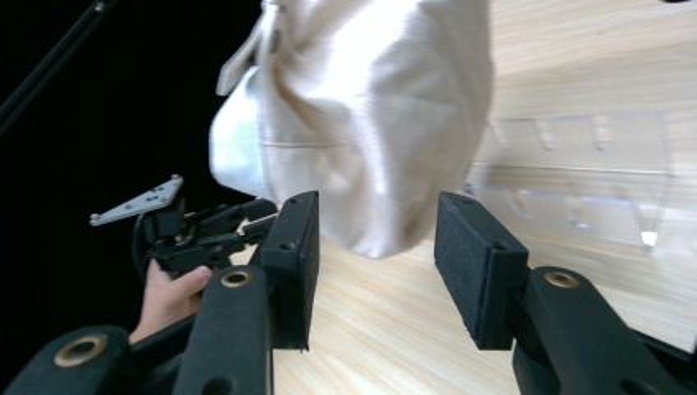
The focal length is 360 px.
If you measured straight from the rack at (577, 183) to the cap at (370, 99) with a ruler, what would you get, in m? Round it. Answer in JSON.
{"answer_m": 0.22}
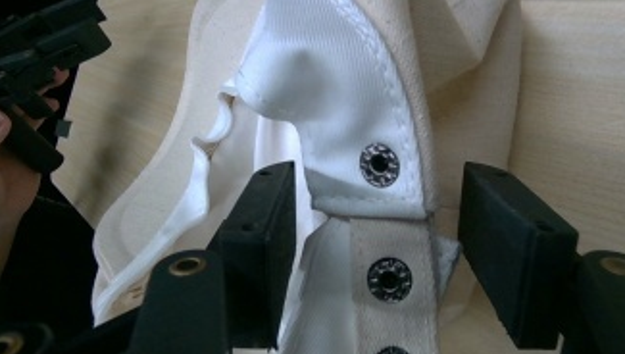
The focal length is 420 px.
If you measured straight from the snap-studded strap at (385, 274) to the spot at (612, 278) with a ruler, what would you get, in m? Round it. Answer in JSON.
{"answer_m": 0.04}
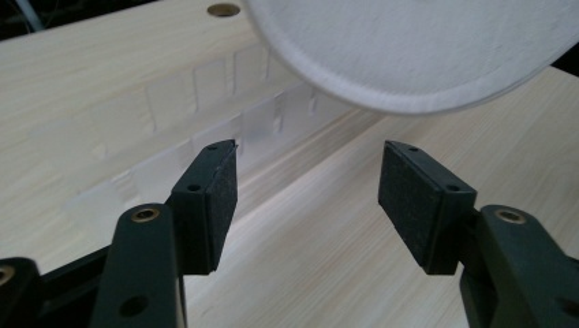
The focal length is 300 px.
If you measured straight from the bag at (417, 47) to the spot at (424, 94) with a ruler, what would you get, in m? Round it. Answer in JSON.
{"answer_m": 0.03}
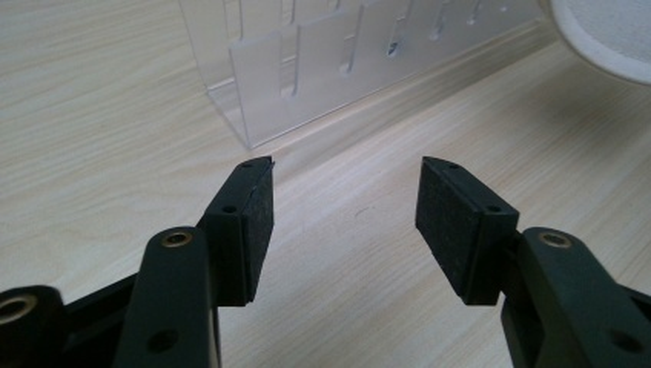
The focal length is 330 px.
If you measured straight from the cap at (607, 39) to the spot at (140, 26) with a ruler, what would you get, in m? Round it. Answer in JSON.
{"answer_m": 0.32}
